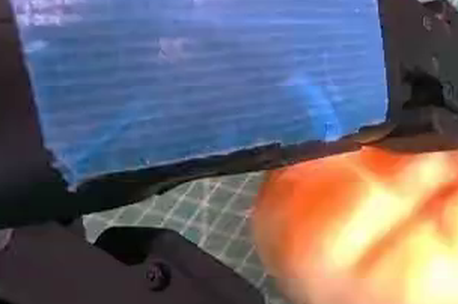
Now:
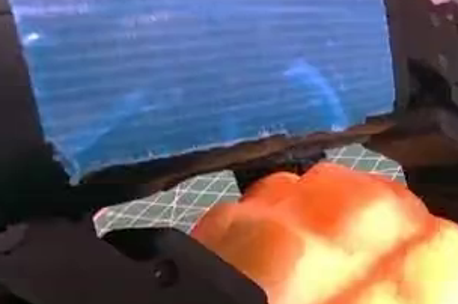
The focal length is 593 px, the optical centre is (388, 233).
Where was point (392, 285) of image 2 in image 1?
[433, 223]
